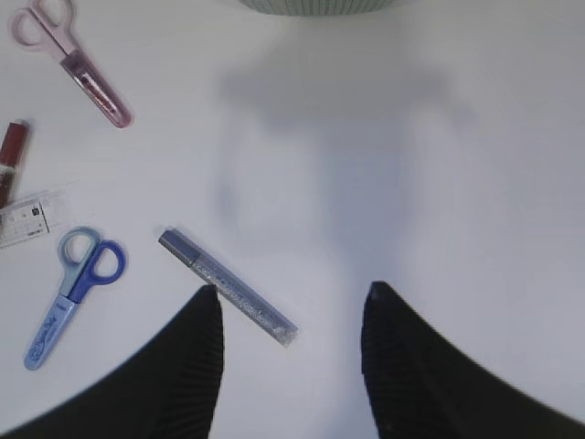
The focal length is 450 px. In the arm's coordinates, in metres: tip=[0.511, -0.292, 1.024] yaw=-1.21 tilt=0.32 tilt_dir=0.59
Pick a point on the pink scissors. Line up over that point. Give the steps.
Pink scissors: at (56, 41)
Spot straight below the gripper: (306, 201)
Offset right in the picture: about -0.196 m
Offset up in the picture: about 0.125 m
Picture right, in the arm's axes = (cos(yaw), sin(yaw)) = (cos(-1.21), sin(-1.21)) = (0.353, -0.936)
Picture up, in the arm's axes = (-sin(yaw), cos(yaw)) = (0.936, 0.353)
Move = offset right * picture right + offset up * picture up = -0.196 * (0.353, -0.936) + 0.125 * (0.936, 0.353) = (0.048, 0.228) m
Target = tip + move = (0.511, -0.292) + (0.048, 0.228) = (0.559, -0.064) m
Distance to move = sqrt(0.048^2 + 0.228^2) = 0.233 m
Lined up already (within 0.02 m)? 0.233 >= 0.02, so no
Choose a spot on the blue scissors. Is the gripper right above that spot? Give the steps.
Blue scissors: at (79, 278)
Spot straight below the gripper: (306, 201)
Offset right in the picture: about -0.179 m
Offset up in the picture: about -0.060 m
Picture right, in the arm's axes = (cos(yaw), sin(yaw)) = (cos(-1.21), sin(-1.21)) = (0.353, -0.936)
Picture up, in the arm's axes = (-sin(yaw), cos(yaw)) = (0.936, 0.353)
Move = offset right * picture right + offset up * picture up = -0.179 * (0.353, -0.936) + (-0.060) * (0.936, 0.353) = (-0.119, 0.146) m
Target = tip + move = (0.511, -0.292) + (-0.119, 0.146) = (0.392, -0.146) m
Distance to move = sqrt((-0.119)^2 + 0.146^2) = 0.188 m
Lined up (within 0.02 m)? 0.188 >= 0.02, so no
